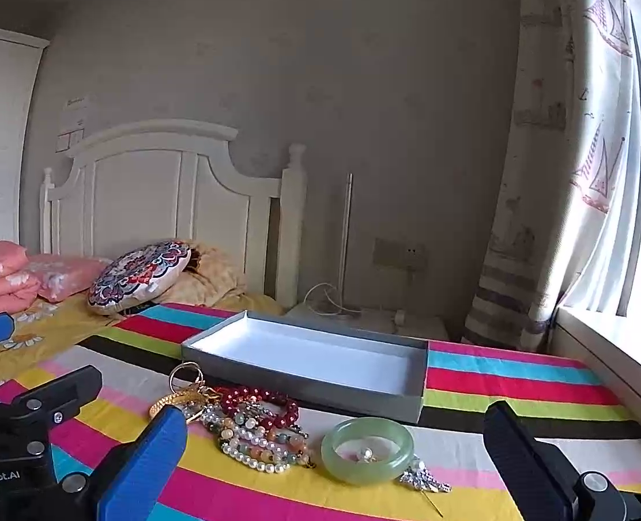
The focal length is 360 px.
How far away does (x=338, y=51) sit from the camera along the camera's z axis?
1.185 metres

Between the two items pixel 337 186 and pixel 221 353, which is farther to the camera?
pixel 337 186

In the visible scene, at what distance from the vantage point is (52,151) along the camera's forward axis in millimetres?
1592

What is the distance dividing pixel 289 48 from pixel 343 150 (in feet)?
1.629

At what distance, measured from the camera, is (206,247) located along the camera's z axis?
4.202ft

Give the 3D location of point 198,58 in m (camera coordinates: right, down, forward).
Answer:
(-0.537, -0.904, 1.322)

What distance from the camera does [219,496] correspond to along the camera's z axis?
0.703 feet

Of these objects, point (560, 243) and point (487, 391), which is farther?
point (560, 243)

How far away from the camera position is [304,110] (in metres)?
1.235

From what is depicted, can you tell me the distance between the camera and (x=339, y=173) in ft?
4.027

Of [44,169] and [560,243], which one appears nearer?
[560,243]

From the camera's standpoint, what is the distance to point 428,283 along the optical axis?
1.198 metres

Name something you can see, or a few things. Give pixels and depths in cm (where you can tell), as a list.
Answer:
- jade bangle [366,471]
- silver brooch [422,477]: 24.4 cm

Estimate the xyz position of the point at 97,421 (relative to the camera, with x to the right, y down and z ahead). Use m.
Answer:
(-0.226, 0.151, 0.277)

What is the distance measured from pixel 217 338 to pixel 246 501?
0.956 feet

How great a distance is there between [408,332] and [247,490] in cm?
85.8

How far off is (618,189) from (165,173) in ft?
4.951

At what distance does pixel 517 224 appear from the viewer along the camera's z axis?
82.7 centimetres
